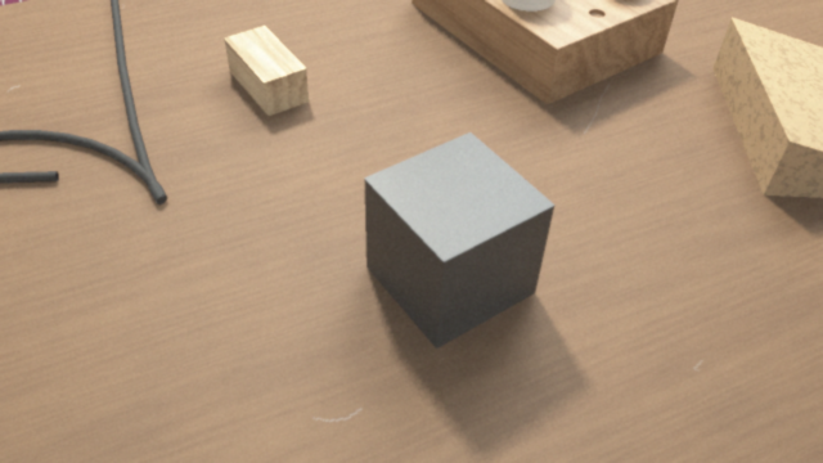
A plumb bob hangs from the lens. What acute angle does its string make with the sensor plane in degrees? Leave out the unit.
46
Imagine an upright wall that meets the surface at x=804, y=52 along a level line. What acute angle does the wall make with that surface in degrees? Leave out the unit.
74
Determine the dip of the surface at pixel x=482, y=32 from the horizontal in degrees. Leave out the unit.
90
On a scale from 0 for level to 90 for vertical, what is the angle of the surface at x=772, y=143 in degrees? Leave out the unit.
90
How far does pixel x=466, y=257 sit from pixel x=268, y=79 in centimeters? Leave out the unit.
19
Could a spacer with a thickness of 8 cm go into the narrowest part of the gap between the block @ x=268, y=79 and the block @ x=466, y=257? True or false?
True
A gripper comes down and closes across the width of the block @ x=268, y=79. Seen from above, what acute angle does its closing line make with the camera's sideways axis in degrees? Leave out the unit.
35
